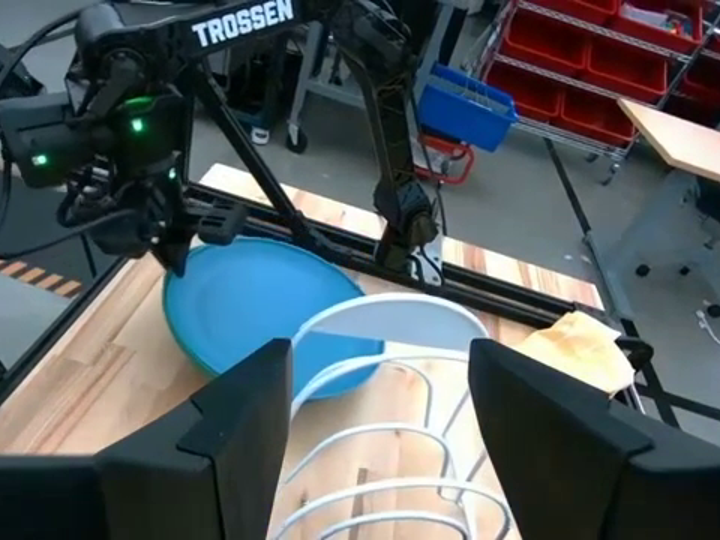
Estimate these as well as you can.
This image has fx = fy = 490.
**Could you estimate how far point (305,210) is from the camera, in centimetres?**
Approx. 85.3 centimetres.

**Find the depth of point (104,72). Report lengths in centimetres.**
Approx. 36.8 centimetres.

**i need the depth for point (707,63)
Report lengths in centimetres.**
Approx. 376.7 centimetres.

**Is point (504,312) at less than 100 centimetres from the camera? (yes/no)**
Yes.

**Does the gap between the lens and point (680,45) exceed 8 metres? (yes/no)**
No.

